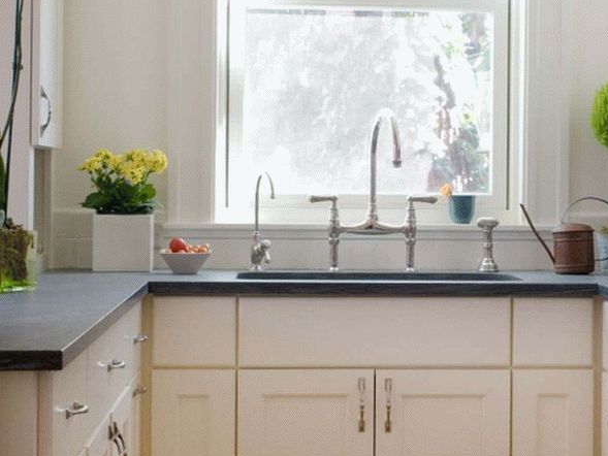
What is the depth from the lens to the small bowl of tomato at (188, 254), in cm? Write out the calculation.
Edges: (160, 254), (210, 254)
True size parallel to the image plane: about 12.7 cm
Apparent size = 210 - 160 = 50 px
Focal length: about 1390 px
Distance from the camera = focal length * true size / apparent size = 1390 * 12.7 / 50 = 353.1 cm
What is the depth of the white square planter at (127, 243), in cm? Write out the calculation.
Edges: (91, 243), (154, 243)
True size parallel to the image plane: about 16.5 cm
Apparent size = 154 - 91 = 63 px
Distance from the camera = focal length * true size / apparent size = 1390 * 16.5 / 63 = 364.0 cm
